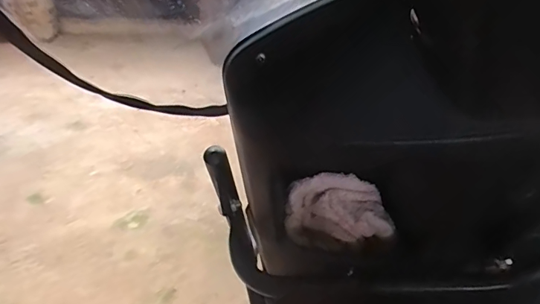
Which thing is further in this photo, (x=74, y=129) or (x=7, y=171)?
(x=74, y=129)

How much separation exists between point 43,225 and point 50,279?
0.812ft

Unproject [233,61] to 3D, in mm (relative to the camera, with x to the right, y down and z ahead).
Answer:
(-22, -54, 264)

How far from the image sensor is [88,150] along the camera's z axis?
5.910ft

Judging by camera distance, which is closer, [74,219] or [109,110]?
[74,219]

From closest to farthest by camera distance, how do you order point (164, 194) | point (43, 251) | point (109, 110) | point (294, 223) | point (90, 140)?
point (294, 223)
point (43, 251)
point (164, 194)
point (90, 140)
point (109, 110)

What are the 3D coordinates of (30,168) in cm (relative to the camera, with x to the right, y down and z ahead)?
(-90.6, 6.3, 166.8)

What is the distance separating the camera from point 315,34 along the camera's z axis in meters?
0.28

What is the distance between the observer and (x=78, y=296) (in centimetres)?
115.1

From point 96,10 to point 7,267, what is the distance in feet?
3.88

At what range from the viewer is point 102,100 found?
2162 mm

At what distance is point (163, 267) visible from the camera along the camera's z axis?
4.065 ft

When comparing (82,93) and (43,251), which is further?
(82,93)

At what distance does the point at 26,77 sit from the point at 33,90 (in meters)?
0.13

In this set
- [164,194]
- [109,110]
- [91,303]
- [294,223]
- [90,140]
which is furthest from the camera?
[109,110]

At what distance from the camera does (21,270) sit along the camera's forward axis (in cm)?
125.0

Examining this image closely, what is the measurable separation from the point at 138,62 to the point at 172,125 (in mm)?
400

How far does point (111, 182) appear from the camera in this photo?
1.64 m

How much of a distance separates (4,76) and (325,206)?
8.643 feet

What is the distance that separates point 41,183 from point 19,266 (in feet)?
1.31

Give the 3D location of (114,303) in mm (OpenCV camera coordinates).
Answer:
(-394, 385, 1123)

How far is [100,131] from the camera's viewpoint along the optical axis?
6.452ft

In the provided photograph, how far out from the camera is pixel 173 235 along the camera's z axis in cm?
136.5
